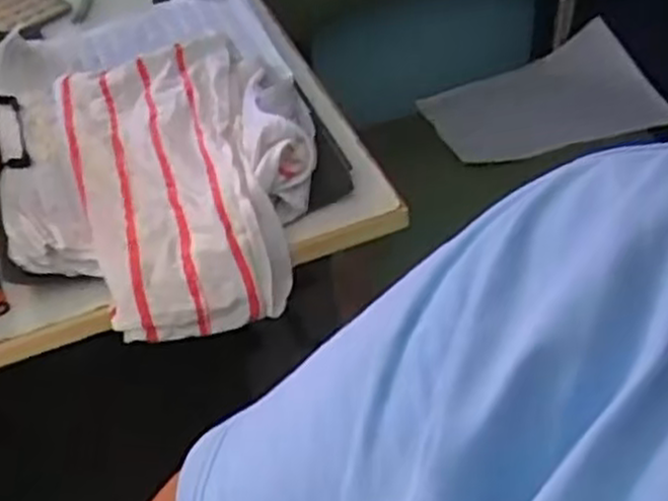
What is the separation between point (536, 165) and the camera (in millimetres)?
1003

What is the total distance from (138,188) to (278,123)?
0.11 m

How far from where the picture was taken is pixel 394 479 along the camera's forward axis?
0.838 ft

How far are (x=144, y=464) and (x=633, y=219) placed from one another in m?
0.86

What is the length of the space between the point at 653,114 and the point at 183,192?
2.254ft

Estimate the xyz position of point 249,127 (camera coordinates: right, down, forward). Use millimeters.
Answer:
(-57, -84, 551)

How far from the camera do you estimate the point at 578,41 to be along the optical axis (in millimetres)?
1083

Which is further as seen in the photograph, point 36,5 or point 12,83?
point 36,5

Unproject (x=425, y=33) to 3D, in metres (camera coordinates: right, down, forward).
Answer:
(0.129, -0.307, 1.156)

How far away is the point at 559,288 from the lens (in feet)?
0.72

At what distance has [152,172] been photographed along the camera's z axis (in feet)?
1.87

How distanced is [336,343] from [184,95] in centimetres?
35.1

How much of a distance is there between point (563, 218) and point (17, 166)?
462 millimetres

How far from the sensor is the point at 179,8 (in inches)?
28.53

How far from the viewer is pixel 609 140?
1031 mm

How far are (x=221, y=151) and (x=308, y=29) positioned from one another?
1.751 feet

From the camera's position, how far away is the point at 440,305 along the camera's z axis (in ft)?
0.84

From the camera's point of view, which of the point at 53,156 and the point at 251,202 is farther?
the point at 53,156

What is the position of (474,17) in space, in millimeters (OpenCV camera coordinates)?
(202, -333, 1168)

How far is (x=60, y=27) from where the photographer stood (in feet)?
2.41

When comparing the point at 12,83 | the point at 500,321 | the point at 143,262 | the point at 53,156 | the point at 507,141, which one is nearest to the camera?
the point at 500,321

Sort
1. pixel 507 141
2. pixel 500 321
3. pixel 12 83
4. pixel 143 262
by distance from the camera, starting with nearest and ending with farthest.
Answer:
pixel 500 321, pixel 143 262, pixel 12 83, pixel 507 141

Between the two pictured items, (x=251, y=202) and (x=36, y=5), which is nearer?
(x=251, y=202)
